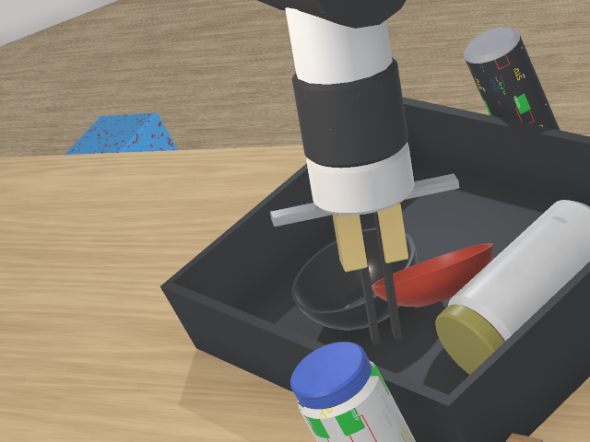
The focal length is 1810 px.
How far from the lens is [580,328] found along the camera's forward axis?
137.2 centimetres

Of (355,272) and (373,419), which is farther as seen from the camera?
(355,272)

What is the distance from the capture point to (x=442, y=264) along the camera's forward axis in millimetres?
1514

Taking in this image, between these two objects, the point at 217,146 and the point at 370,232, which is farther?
the point at 217,146

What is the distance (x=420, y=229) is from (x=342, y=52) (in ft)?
2.051

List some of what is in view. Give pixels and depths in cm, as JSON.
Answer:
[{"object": "can", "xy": [508, 78], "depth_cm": 159.4}, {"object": "bowl", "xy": [437, 280], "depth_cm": 141.9}]

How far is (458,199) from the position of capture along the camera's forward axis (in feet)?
5.478

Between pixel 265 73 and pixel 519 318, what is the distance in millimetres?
2800

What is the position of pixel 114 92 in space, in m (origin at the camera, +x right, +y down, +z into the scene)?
(-0.440, -0.314, 4.420)

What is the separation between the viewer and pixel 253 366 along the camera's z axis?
5.154ft

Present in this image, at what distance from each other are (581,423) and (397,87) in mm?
390

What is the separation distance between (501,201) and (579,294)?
11.13 inches

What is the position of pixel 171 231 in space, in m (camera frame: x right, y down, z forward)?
(-0.128, 0.011, 1.862)

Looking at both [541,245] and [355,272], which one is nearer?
[541,245]

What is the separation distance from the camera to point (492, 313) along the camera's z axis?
138.1 cm

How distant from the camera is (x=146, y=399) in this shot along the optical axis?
1.627 metres

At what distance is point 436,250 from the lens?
5.304 feet

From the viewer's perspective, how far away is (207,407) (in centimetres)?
157.4
